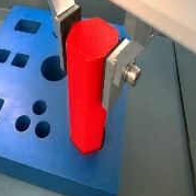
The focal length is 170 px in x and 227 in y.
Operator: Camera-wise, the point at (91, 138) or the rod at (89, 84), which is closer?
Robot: Comparing the point at (91, 138) and the rod at (89, 84), the smaller distance from the camera belongs to the rod at (89, 84).
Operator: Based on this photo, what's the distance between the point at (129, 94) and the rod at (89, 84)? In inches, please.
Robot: A straight line from the point at (129, 94) to the rod at (89, 84) would be 7.4 inches long.
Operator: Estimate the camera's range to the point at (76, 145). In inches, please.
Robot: The point at (76, 145) sits 7.2 inches from the camera.
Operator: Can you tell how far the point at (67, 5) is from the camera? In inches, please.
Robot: Relative to the camera, the point at (67, 5) sits at a depth of 5.0 inches.
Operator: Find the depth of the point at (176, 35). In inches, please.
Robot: From where the picture was taken, the point at (176, 35) is about 2.9 inches away.
